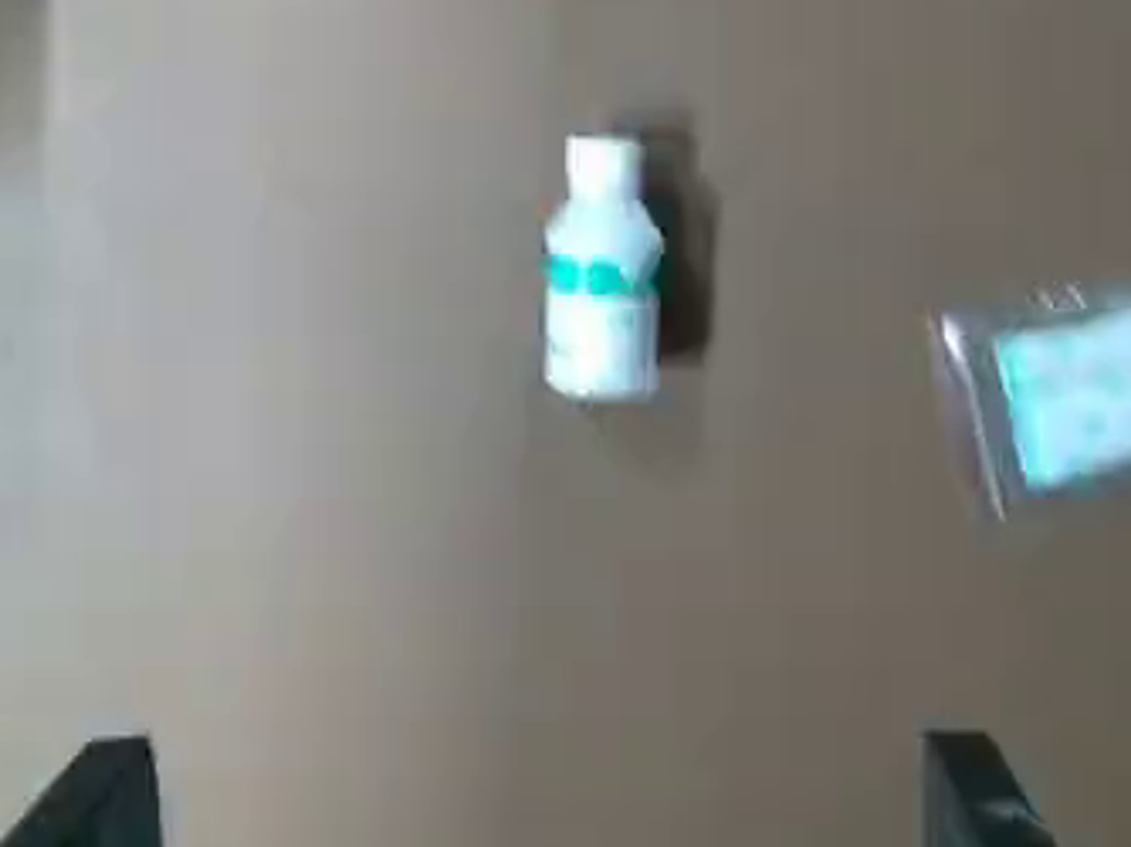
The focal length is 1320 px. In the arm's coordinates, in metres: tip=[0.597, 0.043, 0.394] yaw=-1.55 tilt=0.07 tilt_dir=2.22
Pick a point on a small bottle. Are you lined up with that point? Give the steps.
Small bottle: pixel (601, 238)
Where the gripper would land: (657, 283)
Gap right in the image ≈ -0.021 m
Gap up in the image ≈ 0.018 m
Image right, in the arm's axes = (cos(yaw), sin(yaw)) = (cos(-1.55), sin(-1.55)) = (0.021, -1.000)
Image up, in the arm's axes = (-sin(yaw), cos(yaw)) = (1.000, 0.021)
Move = gap right × image right + gap up × image up = -0.021 × (0.021, -1.000) + 0.018 × (1.000, 0.021) = (0.018, 0.021) m
Goal = tip + move = (0.597, 0.043) + (0.018, 0.021) = (0.615, 0.064) m
Length of the move = √(0.018² + 0.021²) = 0.028 m
Lined up (within 0.02 m)? 0.028 ≥ 0.02, so no
